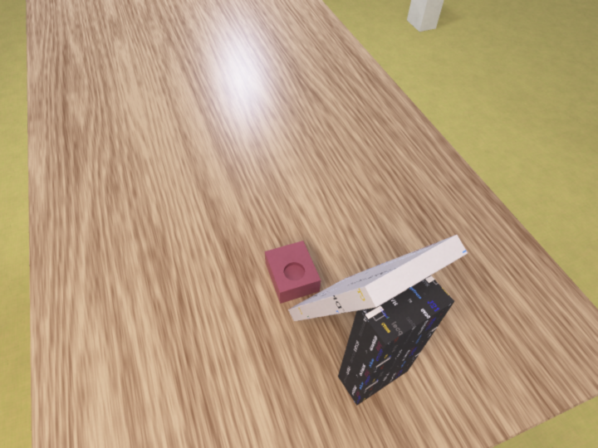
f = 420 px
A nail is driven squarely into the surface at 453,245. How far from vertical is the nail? around 26°
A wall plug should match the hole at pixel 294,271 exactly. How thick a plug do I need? around 27 mm
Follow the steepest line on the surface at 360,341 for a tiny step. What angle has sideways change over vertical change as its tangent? around 0°
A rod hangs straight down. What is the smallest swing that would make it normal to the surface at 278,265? around 0°
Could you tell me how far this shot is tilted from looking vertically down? around 38°
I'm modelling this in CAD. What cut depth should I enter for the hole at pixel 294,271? around 7 mm
